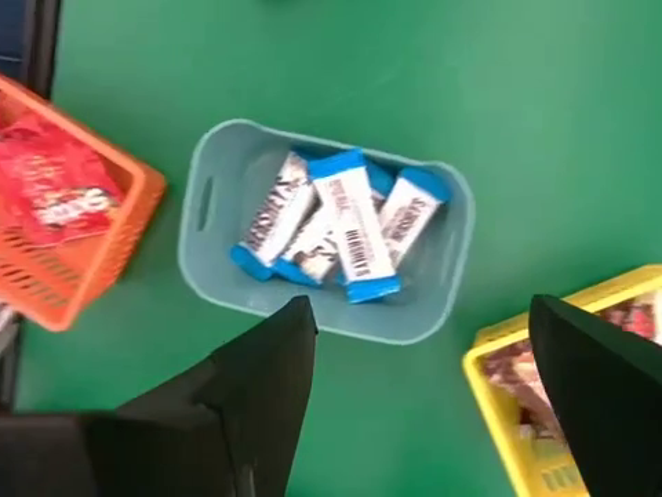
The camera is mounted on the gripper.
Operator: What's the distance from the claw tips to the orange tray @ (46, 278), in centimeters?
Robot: 28.9
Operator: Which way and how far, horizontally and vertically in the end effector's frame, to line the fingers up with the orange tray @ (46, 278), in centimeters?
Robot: left 22.6, then down 6.4
